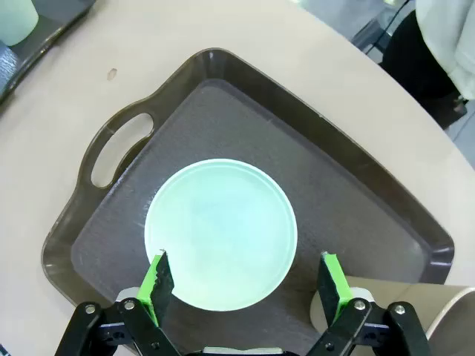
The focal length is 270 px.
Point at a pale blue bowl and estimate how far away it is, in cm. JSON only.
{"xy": [221, 218], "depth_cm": 20.4}
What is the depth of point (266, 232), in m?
0.201
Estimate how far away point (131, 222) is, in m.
0.236
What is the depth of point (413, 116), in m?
0.301
